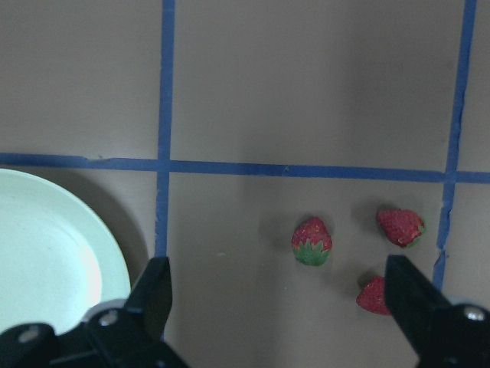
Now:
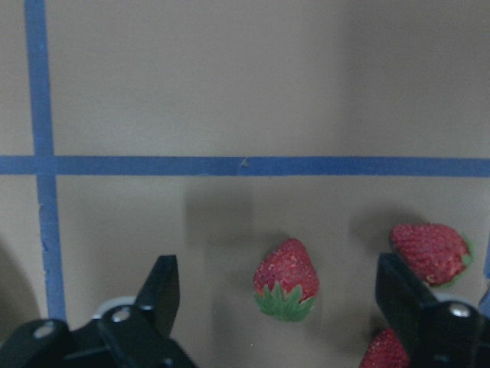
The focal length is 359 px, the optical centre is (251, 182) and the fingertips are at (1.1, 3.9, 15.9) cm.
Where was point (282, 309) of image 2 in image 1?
[310, 255]
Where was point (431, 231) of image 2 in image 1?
[401, 213]
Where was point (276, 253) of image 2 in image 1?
[306, 224]
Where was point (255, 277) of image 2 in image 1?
[293, 238]
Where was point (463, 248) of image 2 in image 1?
[420, 222]
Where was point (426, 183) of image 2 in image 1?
[399, 185]
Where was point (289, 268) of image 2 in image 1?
[315, 232]
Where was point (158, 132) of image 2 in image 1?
[234, 147]
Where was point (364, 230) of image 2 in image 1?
[360, 213]
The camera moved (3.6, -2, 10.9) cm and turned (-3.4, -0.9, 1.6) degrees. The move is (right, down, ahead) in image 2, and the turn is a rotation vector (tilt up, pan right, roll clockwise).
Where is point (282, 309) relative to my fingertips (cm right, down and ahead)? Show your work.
In image 1: (310, 255)
Lens distortion: small
Corrected for the turn = (310, 255) rotated by (3.4, 0.9, -1.6) degrees = (317, 231)
Parallax in y = 231 - 309 = -78 px
Pixels from centre = 231 - 182 = 49 px
Depth = (focal length * move down - pixels from centre * move ahead) / parallax = (359 * (-2) - 49 * 10.9) / (-78) = (-718 - 534.1) / (-78) = -1252.1 / (-78) = 16.1 cm
Right of the camera = (x - centre x) * depth / focal length = (282 - 251) * 16.1 / 359 = 1.4 cm
Down from the camera = (y - centre y) * depth / focal length = (309 - 182) * 16.1 / 359 = 5.7 cm
From the fingertips = (right, down, depth) - fingertips = (1.4, 5.7, 16.1) - (1.1, 3.9, 15.9) = (0.3, 1.8, 0.2) cm
If I closed now, would that point be between the fingertips? maybe
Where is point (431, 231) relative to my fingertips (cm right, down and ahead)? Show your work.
In image 1: (401, 213)
Lens distortion: small
Corrected for the turn = (401, 213) rotated by (3.4, 0.9, -1.6) degrees = (408, 187)
Parallax in y = 187 - 231 = -44 px
Pixels from centre = 187 - 182 = 5 px
Depth = (focal length * move down - pixels from centre * move ahead) / parallax = (359 * (-2) - 5 * 10.9) / (-44) = (-718 - 54.5) / (-44) = -772.5 / (-44) = 17.6 cm
Right of the camera = (x - centre x) * depth / focal length = (431 - 251) * 17.6 / 359 = 8.8 cm
Down from the camera = (y - centre y) * depth / focal length = (231 - 182) * 17.6 / 359 = 2.4 cm
From the fingertips = (right, down, depth) - fingertips = (8.8, 2.4, 17.6) - (1.1, 3.9, 15.9) = (7.7, -1.5, 1.7) cm
If I closed now, would that point be between the fingertips? no
